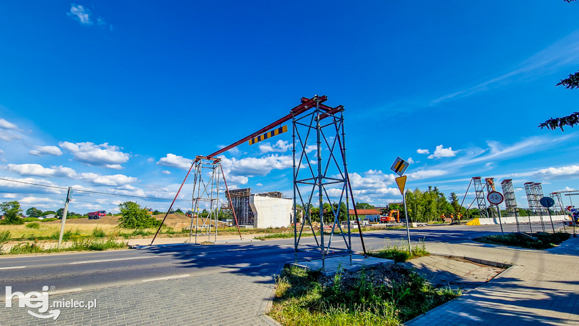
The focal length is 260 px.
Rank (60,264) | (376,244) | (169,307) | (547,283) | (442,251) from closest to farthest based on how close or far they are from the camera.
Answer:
(169,307), (547,283), (60,264), (442,251), (376,244)

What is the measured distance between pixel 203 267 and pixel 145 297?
353 cm

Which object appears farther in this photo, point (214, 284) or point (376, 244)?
point (376, 244)

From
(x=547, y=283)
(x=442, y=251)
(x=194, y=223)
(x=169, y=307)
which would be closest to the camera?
(x=169, y=307)

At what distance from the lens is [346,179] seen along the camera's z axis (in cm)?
785

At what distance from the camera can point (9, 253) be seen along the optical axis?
1285 cm

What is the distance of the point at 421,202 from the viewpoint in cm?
5284

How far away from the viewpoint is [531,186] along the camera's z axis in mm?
55438

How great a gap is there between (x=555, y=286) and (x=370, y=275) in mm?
4113

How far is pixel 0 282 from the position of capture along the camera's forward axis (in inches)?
268

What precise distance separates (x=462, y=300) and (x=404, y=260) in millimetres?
3946

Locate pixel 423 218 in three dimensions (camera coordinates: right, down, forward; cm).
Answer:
(2808, 1165, 5338)

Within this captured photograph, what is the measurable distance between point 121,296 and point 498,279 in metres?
9.03

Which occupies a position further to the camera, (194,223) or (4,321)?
(194,223)

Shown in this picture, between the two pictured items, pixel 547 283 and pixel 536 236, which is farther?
pixel 536 236

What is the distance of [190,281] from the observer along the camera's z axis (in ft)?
22.6

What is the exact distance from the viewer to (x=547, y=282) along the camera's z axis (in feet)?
20.5

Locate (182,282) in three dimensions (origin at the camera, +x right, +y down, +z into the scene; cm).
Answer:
(-284, 317, 676)

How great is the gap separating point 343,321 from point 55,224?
149 ft

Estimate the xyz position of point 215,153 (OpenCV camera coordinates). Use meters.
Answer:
(-5.23, -0.66, 17.95)

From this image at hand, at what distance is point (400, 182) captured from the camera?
948 cm

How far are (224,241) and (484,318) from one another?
1718 cm

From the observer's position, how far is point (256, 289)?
240 inches
